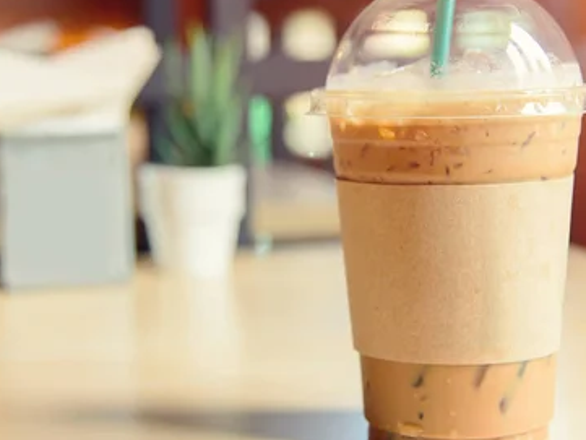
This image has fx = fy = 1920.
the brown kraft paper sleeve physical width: 7.7 centimeters
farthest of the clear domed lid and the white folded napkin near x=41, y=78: The white folded napkin
